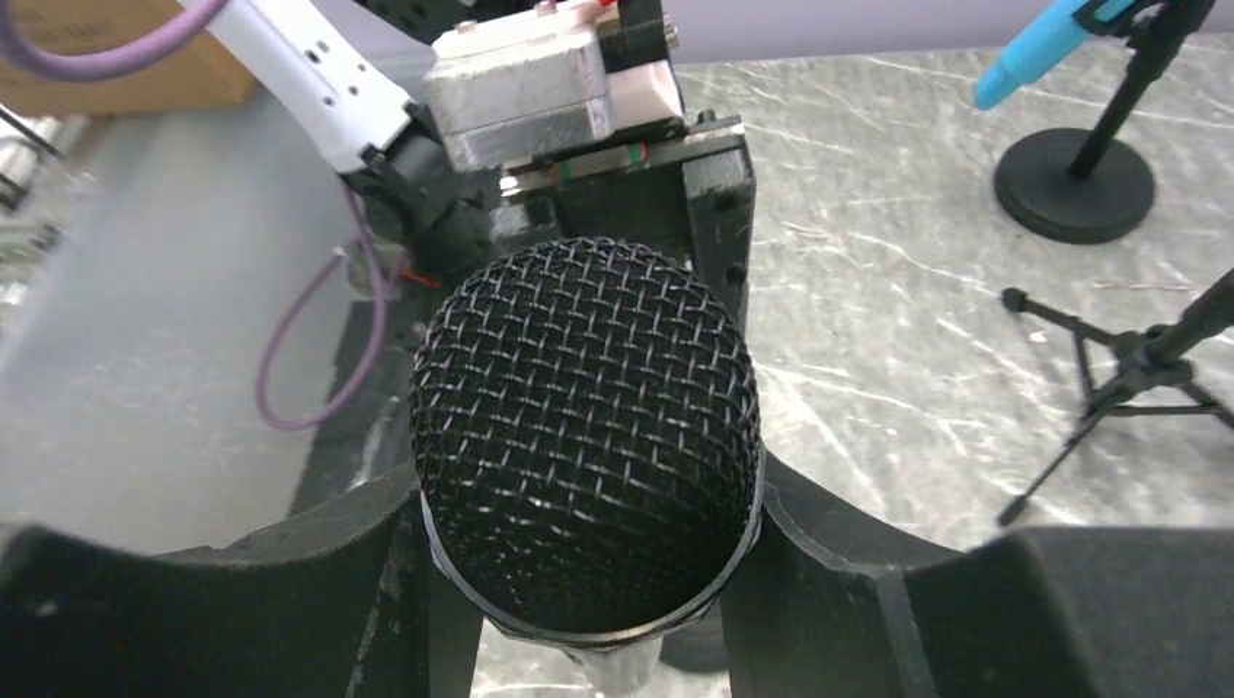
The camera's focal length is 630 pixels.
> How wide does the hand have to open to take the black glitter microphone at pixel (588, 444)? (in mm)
~55 mm
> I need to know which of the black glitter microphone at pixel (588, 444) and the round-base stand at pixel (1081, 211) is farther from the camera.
the round-base stand
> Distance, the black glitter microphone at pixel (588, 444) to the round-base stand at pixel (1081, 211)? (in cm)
~56.1 cm
